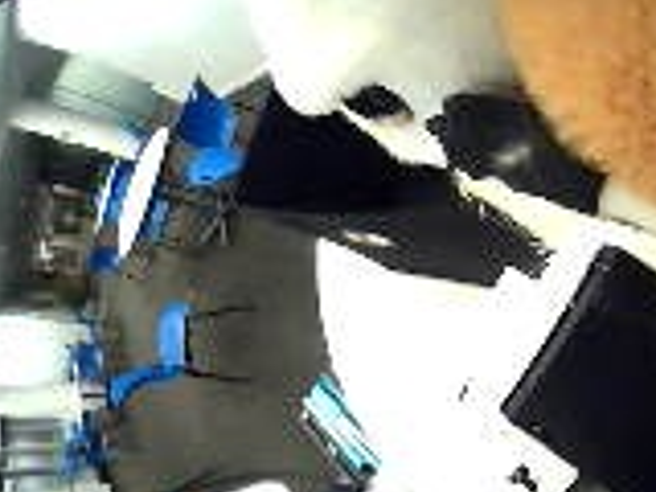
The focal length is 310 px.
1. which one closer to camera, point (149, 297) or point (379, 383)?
Point (379, 383).
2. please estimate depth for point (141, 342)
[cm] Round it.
382 cm.
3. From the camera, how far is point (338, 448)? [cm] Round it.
55 cm.
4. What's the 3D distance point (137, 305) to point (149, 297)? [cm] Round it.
57 cm.
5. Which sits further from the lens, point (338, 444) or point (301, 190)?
Point (338, 444).
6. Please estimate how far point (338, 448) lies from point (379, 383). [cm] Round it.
23 cm.
